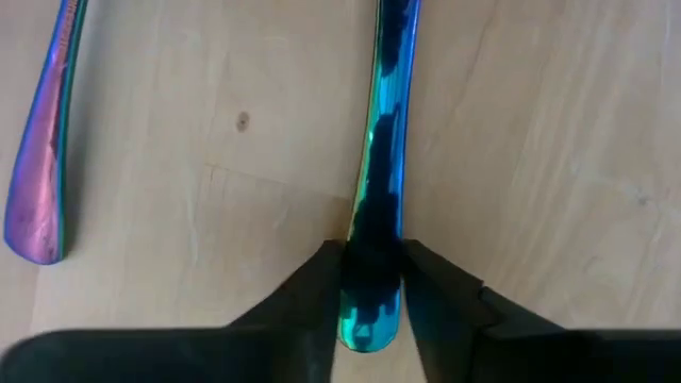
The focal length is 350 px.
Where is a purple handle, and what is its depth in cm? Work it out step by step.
Location: (44, 160)
Edges: (32, 261), (53, 30)
Size in the image = sqrt((53 - 32)**2 + (261 - 30)**2) = 232 px
Actual size ~ 6.9 cm
Depth = focal length * actual size / size in the image = 350 * 6.9 / 232 = 10.4 cm
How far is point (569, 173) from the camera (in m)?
0.100
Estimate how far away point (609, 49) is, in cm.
9.5
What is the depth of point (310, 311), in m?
0.061
